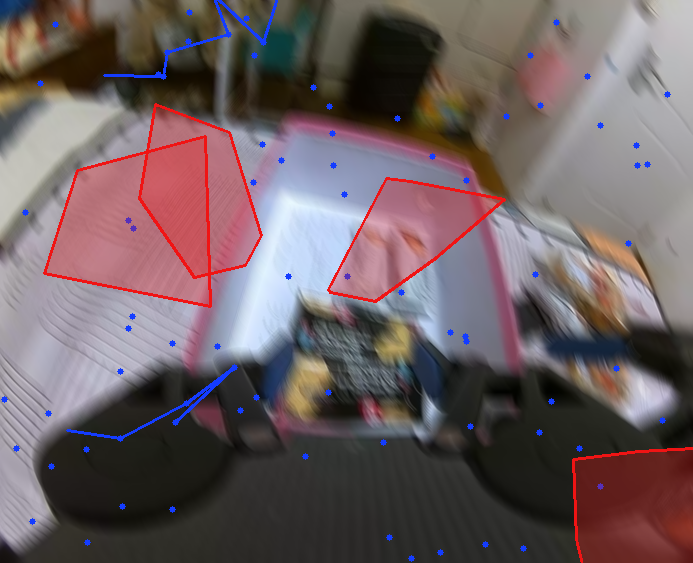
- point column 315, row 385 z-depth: 24 centimeters.
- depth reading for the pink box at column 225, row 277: 20 centimeters.
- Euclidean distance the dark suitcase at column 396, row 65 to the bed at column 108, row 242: 136 centimeters.
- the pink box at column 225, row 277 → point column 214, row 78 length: 144 centimeters.
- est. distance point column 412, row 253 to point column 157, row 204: 29 centimeters.
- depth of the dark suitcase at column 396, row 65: 121 centimeters.
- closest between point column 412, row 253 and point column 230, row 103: Point column 412, row 253.
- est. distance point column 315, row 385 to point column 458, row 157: 150 centimeters.
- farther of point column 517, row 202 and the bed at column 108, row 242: Point column 517, row 202.
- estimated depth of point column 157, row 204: 32 centimeters.
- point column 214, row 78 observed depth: 120 centimeters.
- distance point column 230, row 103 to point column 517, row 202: 130 centimeters.
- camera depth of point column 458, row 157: 147 centimeters.
